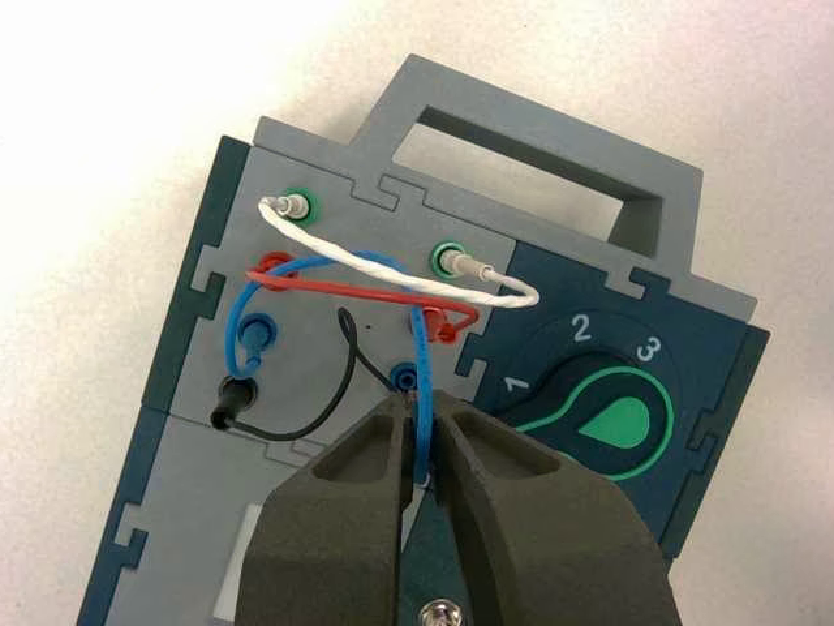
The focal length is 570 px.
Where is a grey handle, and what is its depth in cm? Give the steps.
Pixel: (439, 98)
Edge pixels: (377, 103), (695, 221)
Size in pixels = √((695 − 377)² + (221 − 103)²) = 339 px
Real size ≈ 12.5 cm
Distance = focal length × real size ÷ size in pixels = 570 × 12.5 ÷ 339 = 21.0 cm
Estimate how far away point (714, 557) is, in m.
0.332
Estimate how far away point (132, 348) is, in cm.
28.4
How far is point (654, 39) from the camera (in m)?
0.286
